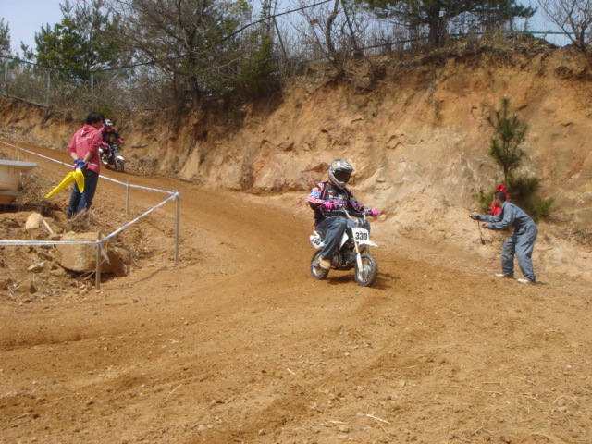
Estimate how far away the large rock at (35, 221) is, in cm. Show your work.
Opposite edges: (25, 221), (43, 221)
Real size ≈ 27.7 cm
Size in pixels = 43 − 25 = 18 px
Focal length ≈ 540 px
Depth = focal length × real size / size in pixels = 540 × 27.7 / 18 = 831.0 cm
